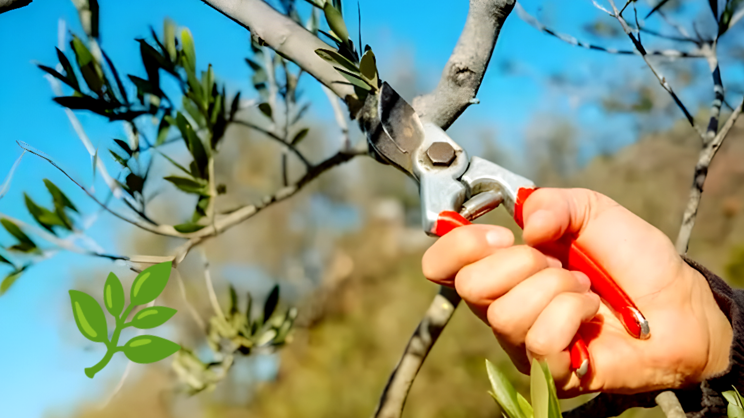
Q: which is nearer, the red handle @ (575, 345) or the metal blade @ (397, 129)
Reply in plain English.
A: Measured from the camera, the closer of the red handle @ (575, 345) and the metal blade @ (397, 129) is the red handle.
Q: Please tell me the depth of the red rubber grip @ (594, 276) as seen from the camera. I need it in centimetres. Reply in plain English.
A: The red rubber grip @ (594, 276) appears at a camera distance of 27.2 cm.
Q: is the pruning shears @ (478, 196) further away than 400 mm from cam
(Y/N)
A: N
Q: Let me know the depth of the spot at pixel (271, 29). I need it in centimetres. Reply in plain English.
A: The spot at pixel (271, 29) has a depth from the camera of 30.5 cm.
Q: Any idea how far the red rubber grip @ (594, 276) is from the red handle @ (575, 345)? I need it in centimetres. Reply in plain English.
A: The direct distance between the red rubber grip @ (594, 276) and the red handle @ (575, 345) works out to 3.9 cm.
